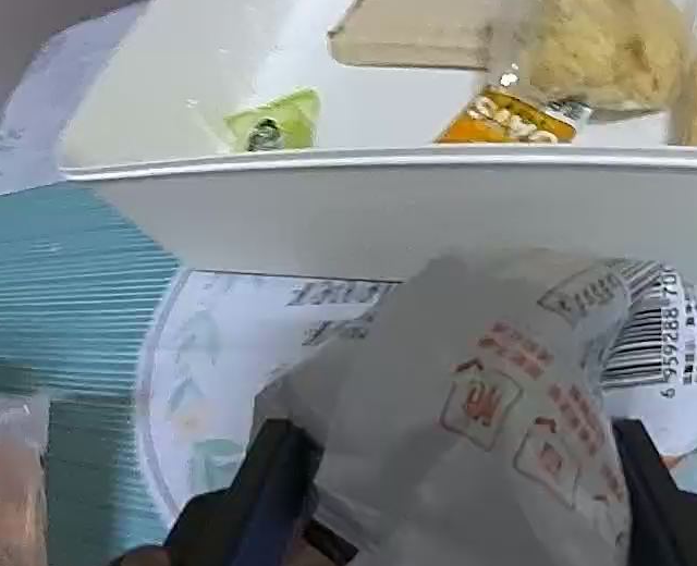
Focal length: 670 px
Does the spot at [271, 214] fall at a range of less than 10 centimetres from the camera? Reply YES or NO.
NO.
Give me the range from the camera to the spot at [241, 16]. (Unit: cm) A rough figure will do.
35 centimetres.
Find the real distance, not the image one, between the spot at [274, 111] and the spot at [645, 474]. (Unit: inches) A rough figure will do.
11 inches.
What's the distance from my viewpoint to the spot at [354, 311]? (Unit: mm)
267 millimetres.
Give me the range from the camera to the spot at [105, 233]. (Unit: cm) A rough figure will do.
36 centimetres.
